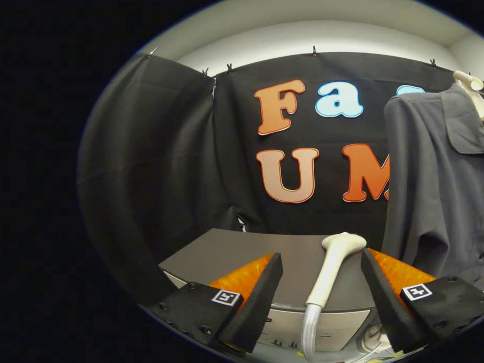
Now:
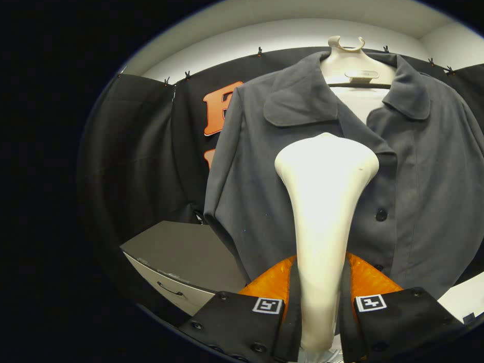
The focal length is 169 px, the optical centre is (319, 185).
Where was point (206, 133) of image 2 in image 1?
[261, 132]
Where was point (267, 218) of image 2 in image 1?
[448, 228]
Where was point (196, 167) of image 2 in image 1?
[242, 168]
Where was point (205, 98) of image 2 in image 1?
[257, 93]
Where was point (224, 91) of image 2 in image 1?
[281, 89]
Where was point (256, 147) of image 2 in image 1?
[449, 169]
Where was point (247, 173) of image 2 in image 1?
[443, 191]
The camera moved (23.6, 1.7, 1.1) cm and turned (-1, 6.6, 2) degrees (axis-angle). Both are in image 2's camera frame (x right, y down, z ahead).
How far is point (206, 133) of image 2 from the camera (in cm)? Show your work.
Same point in image 1: (261, 132)
Lens distortion: too large to triangulate
Depth ≈ 80.7 cm
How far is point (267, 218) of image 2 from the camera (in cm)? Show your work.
Same point in image 1: (448, 228)
Lens distortion: too large to triangulate
Depth ≈ 20.0 cm
